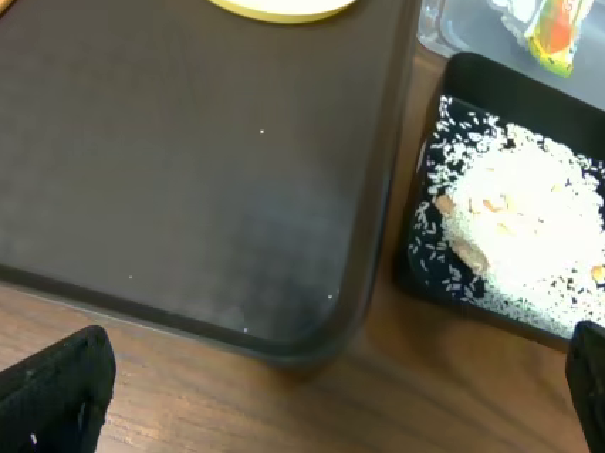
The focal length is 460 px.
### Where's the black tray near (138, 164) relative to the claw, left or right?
left

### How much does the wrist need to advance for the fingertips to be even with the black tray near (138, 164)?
7.4 in

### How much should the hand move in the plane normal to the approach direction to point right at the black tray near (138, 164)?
left by 4.6 in, down by 1.1 in

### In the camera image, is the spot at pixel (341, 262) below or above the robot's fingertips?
above

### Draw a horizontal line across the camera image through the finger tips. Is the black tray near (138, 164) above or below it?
above

